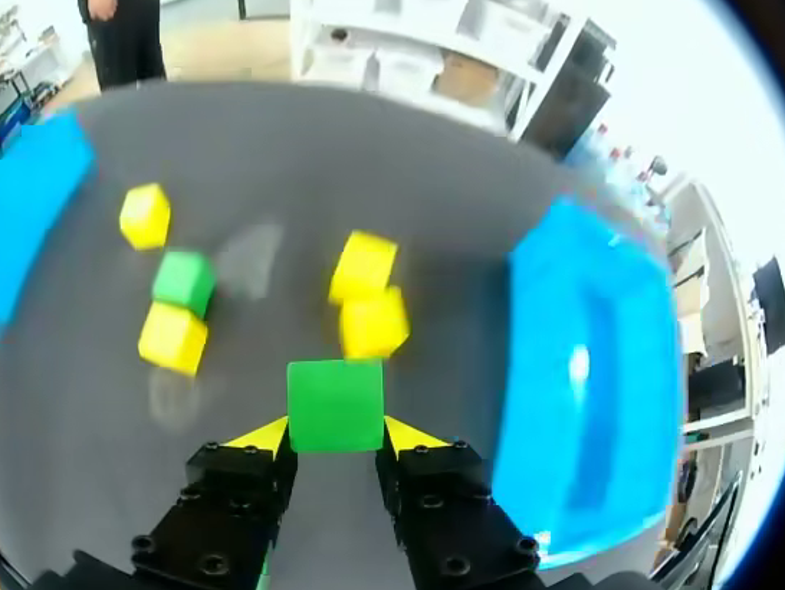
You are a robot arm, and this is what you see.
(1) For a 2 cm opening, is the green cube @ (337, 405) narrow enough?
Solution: No
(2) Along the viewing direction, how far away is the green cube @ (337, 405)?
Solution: Approximately 107 mm
